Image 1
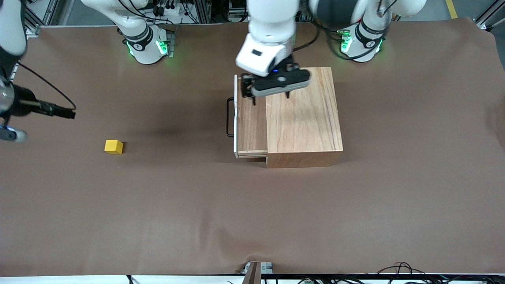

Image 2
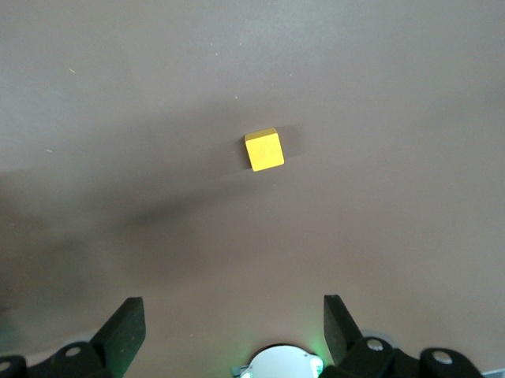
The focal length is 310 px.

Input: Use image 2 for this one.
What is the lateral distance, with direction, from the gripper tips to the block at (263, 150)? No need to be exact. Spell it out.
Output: three centimetres right
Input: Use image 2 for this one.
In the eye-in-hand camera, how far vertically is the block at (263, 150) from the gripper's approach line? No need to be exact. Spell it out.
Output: eight centimetres up
